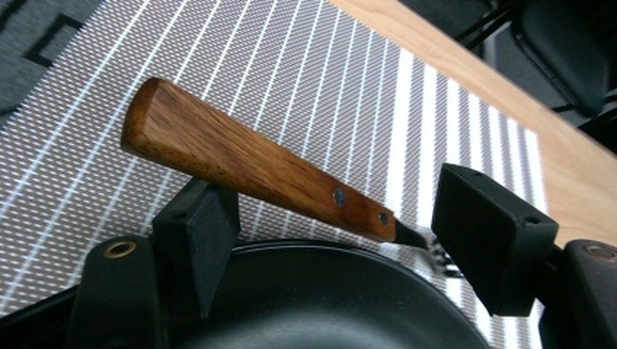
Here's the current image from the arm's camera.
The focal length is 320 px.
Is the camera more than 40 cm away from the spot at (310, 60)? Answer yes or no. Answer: No
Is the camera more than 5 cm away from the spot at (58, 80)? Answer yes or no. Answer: Yes
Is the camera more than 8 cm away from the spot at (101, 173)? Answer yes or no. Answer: Yes
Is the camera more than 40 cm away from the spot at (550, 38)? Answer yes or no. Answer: Yes
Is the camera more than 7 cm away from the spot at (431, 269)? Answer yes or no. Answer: Yes
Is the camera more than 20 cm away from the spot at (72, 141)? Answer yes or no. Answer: No
